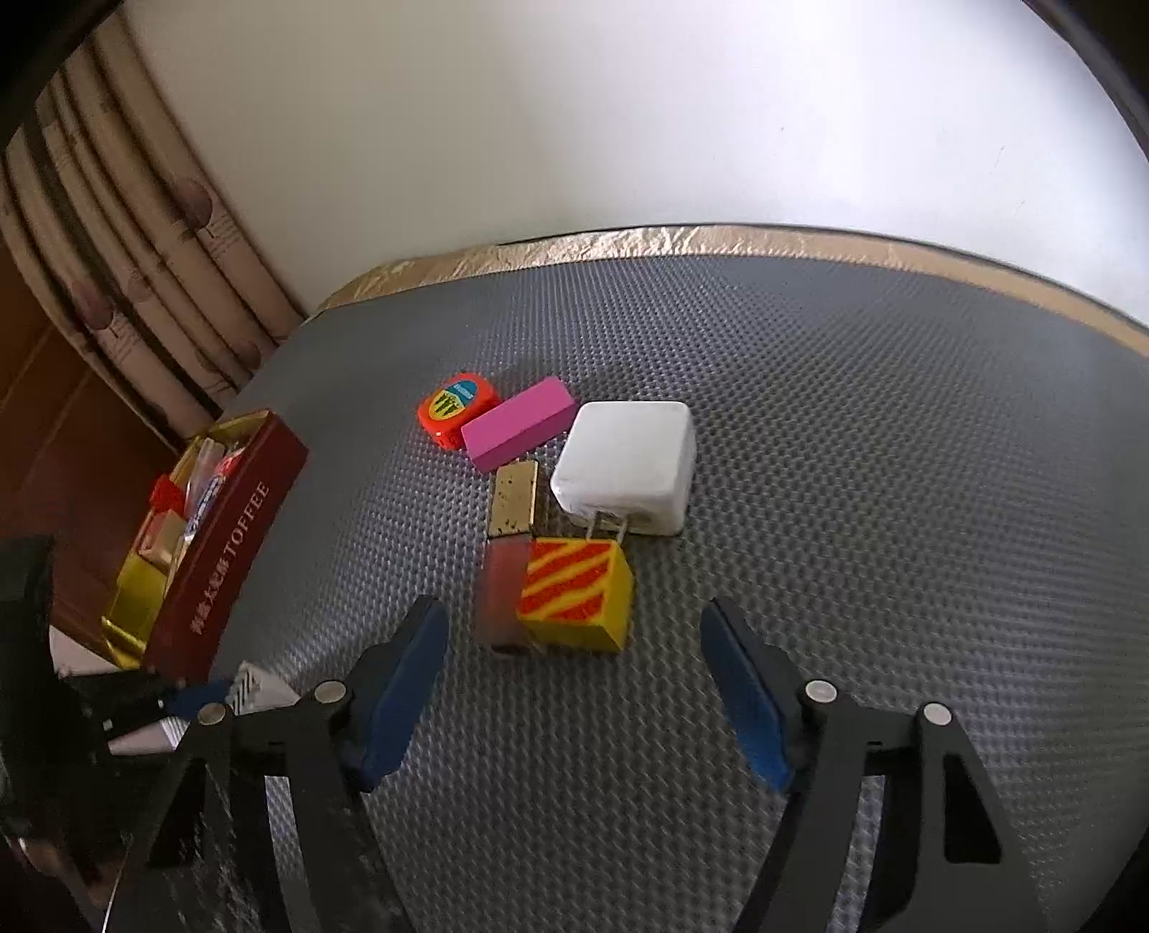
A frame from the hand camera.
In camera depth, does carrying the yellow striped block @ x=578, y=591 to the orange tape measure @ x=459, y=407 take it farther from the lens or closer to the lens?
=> Farther
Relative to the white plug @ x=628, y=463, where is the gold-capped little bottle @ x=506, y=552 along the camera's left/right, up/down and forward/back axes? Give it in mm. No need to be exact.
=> 46 millimeters left; 34 millimeters down; 6 millimeters forward
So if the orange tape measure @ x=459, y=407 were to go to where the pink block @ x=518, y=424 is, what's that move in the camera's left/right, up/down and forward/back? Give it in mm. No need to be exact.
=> 37 millimeters right; 14 millimeters down; 24 millimeters back
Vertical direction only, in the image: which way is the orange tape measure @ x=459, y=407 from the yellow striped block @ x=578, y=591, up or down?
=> Up
